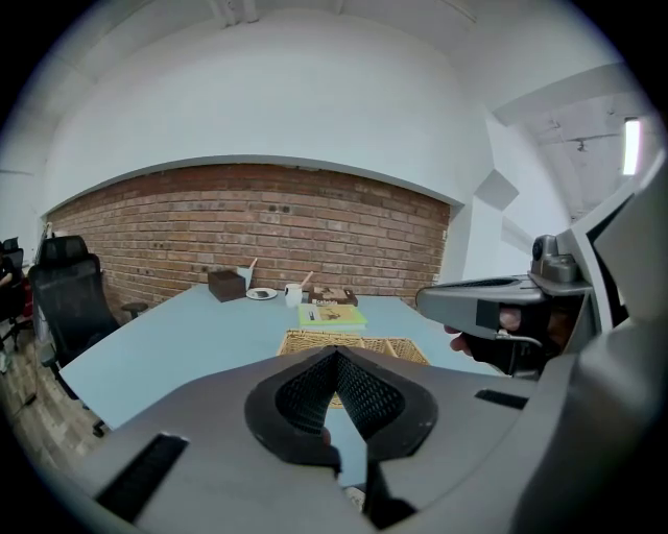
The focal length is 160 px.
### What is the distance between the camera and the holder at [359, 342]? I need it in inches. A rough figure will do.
approximately 14 inches

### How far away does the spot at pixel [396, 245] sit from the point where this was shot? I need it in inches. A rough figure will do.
approximately 37 inches

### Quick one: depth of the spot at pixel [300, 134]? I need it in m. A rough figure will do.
approximately 0.59 meters

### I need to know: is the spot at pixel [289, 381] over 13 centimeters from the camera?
no

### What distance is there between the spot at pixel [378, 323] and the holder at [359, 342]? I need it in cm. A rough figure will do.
approximately 30 centimeters

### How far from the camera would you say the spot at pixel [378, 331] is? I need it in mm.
approximately 561 millimeters

